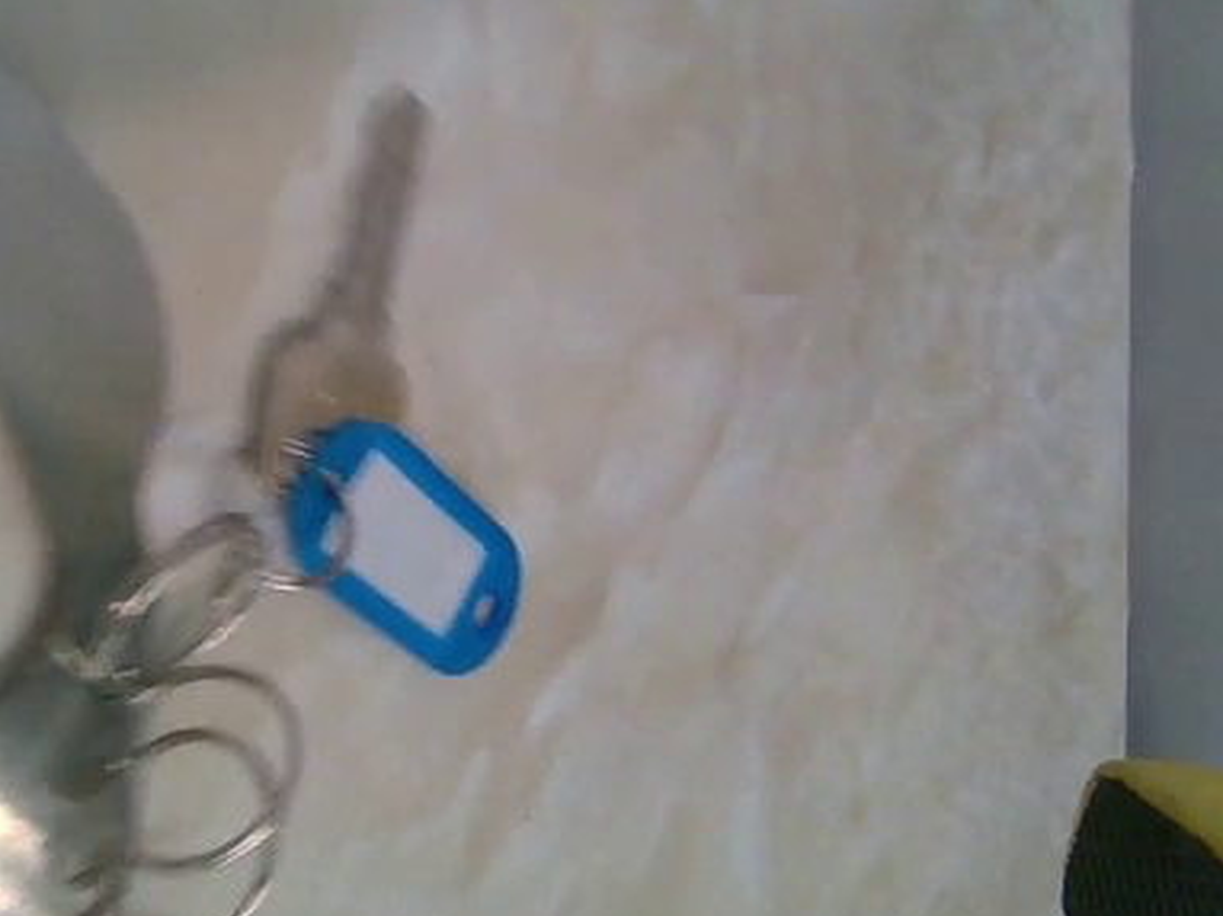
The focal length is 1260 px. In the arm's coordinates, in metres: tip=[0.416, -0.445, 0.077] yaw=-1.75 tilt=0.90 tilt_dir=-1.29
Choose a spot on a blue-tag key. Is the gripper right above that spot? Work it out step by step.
Blue-tag key: at (395, 539)
Going straight down, the gripper lands at: (38, 646)
Offset right in the image ≈ 0.051 m
Offset up in the image ≈ 0.002 m
Image right, in the arm's axes = (cos(yaw), sin(yaw)) = (cos(-1.75), sin(-1.75)) = (-0.178, -0.984)
Image up, in the arm's axes = (-sin(yaw), cos(yaw)) = (0.984, -0.178)
Move = offset right × image right + offset up × image up = 0.051 × (-0.178, -0.984) + 0.002 × (0.984, -0.178) = (-0.007, -0.051) m
New position = tip + move = (0.416, -0.445) + (-0.007, -0.051) = (0.409, -0.496) m
Length of the move = √((-0.007)² + (-0.051)²) = 0.051 m
Lined up (within 0.02 m)? 0.051 ≥ 0.02, so no
